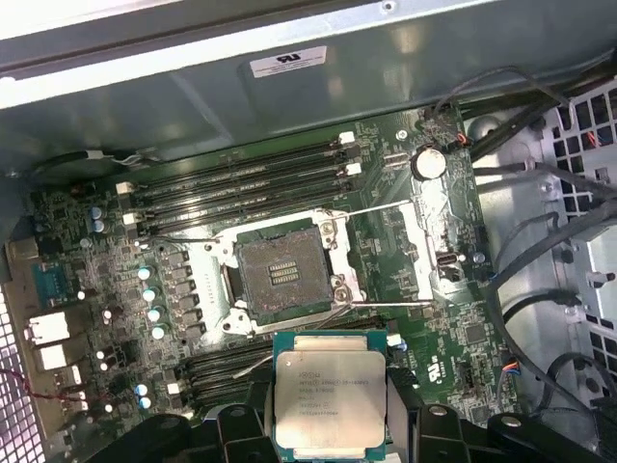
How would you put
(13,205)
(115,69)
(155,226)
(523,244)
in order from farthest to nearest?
1. (523,244)
2. (155,226)
3. (13,205)
4. (115,69)

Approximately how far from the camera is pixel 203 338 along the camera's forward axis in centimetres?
26.7

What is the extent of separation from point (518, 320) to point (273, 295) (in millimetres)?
184

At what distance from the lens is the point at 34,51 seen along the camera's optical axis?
0.111m

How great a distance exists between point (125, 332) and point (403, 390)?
0.698ft

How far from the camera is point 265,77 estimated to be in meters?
0.163

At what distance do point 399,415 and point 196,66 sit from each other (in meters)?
0.126

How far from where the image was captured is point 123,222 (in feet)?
0.861

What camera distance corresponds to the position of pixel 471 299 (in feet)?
0.885

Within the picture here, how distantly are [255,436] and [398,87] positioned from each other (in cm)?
19.1

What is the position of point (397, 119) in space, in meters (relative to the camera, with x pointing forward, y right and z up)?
(0.265, 0.062, 0.081)

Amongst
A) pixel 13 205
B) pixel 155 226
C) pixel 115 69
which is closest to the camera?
pixel 115 69

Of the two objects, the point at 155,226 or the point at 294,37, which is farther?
the point at 155,226

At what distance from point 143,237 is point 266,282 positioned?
88 millimetres

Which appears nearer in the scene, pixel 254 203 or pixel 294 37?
pixel 294 37

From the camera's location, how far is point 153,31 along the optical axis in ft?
0.365

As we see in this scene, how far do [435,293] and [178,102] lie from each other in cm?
20.4

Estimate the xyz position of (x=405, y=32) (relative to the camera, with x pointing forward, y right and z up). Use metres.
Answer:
(0.144, 0.037, 0.078)

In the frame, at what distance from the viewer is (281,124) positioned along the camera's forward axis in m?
0.244

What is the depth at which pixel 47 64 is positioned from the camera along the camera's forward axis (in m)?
0.112

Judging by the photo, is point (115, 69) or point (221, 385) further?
point (221, 385)

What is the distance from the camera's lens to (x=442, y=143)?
0.266m

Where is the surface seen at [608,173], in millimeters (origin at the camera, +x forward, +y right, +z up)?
(230, 184, 39)
